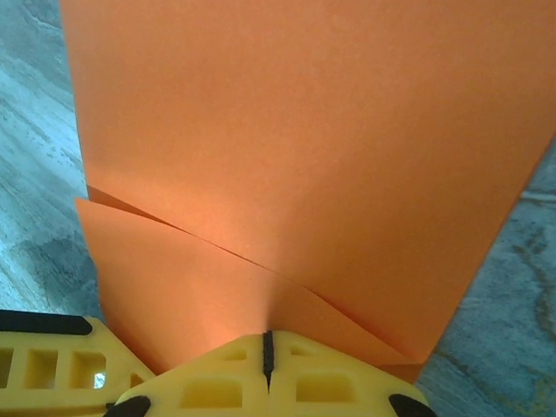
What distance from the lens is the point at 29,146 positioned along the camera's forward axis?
5.16 inches

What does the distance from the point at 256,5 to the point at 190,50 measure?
0.018m

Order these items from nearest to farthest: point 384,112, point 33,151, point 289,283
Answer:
1. point 384,112
2. point 289,283
3. point 33,151

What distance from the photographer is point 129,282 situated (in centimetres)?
11.8

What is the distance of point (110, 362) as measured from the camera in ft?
0.380

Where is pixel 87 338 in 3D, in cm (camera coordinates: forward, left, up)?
(11.6, 5.9, -4.0)

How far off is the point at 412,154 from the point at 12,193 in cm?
15.7

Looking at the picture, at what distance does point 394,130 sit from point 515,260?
1.07 inches

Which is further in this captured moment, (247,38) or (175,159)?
(175,159)

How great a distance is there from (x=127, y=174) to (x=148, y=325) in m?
0.049

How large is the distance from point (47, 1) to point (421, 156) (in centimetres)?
10.4

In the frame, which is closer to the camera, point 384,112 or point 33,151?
point 384,112

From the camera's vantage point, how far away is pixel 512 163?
0.056 meters

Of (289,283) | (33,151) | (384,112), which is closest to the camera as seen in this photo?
(384,112)

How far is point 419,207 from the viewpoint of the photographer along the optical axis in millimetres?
64

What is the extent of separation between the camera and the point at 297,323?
87 mm

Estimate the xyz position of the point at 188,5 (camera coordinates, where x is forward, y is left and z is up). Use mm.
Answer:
(75, 18, 40)

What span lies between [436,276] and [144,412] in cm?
5.3

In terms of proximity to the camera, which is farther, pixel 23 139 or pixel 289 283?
pixel 23 139

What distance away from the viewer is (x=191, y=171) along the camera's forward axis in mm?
89

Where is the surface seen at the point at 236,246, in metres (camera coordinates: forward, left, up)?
(0.089, 0.010, -0.009)

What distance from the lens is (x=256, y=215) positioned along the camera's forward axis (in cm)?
8.3

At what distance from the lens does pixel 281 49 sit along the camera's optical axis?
0.068m
